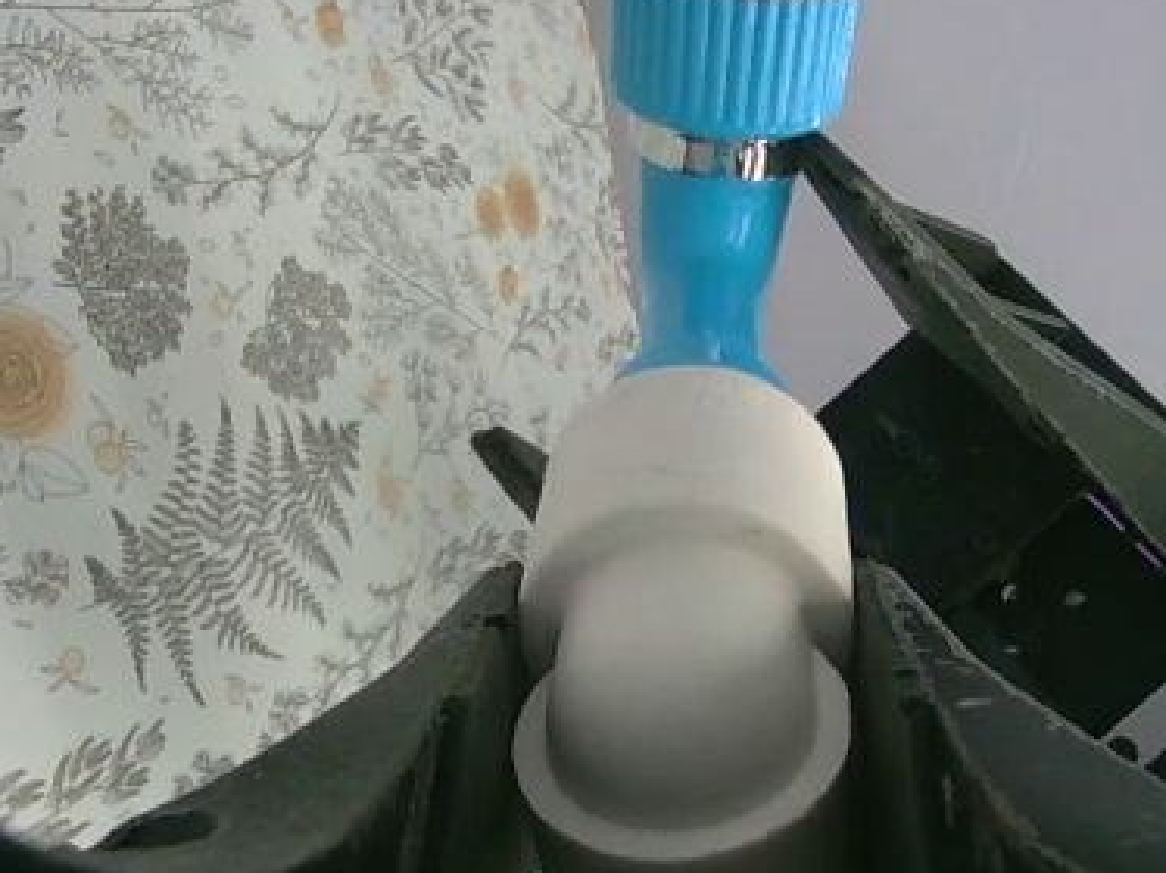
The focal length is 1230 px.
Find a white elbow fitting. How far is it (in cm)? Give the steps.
Location: (681, 743)
Opposite edges: (523, 712), (851, 703)
Apparent size = sqrt((851 - 523)**2 + (712 - 703)**2) = 328 px
Physical size ~ 3.3 cm
Distance = focal length * physical size / apparent size = 1230 * 3.3 / 328 = 12.4 cm
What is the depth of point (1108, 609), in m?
0.24
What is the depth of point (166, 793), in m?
0.41
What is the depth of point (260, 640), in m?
0.46
